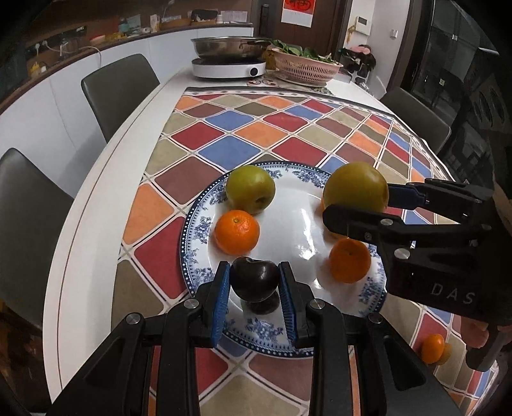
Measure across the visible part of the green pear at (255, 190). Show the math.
Real size ≈ 4.8 cm
Edges: (226, 182), (274, 196)
Size in pixels = √((274 − 226)² + (196 − 182)²) = 50 px
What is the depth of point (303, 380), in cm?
11.6
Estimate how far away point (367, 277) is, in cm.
16.4
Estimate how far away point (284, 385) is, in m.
0.114
